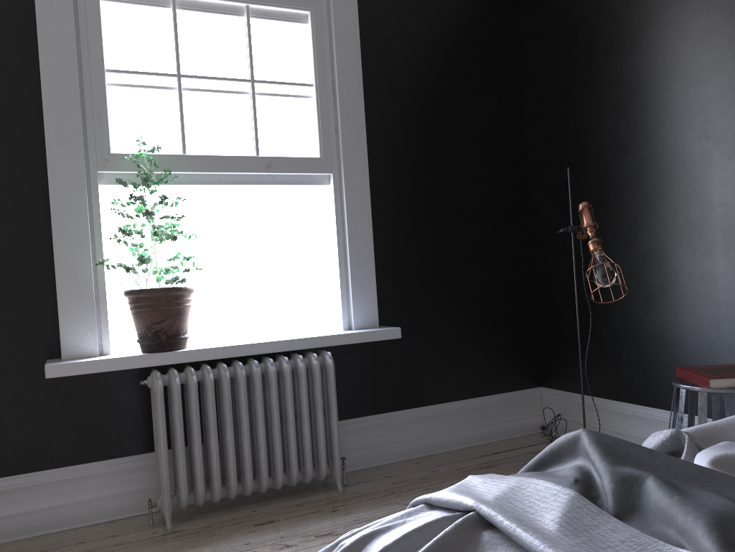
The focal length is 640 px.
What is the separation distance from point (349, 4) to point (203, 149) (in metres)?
1.34

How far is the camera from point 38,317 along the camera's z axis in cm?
339

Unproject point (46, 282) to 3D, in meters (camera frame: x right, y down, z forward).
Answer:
(-1.72, -0.03, 3.40)

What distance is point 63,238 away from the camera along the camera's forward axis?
332 centimetres

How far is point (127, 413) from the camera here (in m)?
3.57

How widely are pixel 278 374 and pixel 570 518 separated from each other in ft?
8.58

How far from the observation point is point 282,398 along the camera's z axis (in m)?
3.66

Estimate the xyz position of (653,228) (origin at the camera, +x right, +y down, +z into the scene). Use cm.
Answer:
(171, -36, 380)

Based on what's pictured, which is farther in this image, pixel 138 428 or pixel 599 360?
pixel 599 360

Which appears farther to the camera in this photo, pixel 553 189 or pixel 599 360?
pixel 553 189

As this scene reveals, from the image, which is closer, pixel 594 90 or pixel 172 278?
pixel 172 278

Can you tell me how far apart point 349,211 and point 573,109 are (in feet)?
5.59

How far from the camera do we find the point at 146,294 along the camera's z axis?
331 cm

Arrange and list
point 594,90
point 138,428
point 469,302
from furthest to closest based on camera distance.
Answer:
point 469,302
point 594,90
point 138,428

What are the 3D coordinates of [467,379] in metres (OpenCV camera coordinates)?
(0.71, 0.65, 4.53)

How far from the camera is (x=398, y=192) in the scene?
4317mm

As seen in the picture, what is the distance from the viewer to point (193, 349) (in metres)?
3.44

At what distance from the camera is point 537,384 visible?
4795 millimetres

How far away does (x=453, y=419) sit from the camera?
4453 mm

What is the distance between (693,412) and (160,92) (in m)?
3.26

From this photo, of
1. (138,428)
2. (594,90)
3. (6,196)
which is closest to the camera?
(6,196)

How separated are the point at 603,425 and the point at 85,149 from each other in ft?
11.8

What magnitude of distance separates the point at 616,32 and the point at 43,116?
134 inches
